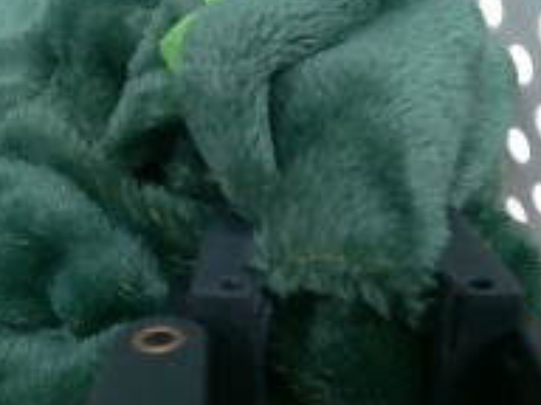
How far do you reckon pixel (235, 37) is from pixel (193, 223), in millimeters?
32
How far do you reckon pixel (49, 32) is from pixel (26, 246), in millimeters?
48
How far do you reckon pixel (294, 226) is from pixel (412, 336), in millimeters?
21
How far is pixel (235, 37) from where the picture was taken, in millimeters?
82
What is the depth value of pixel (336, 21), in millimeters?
85
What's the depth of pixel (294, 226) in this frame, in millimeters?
80
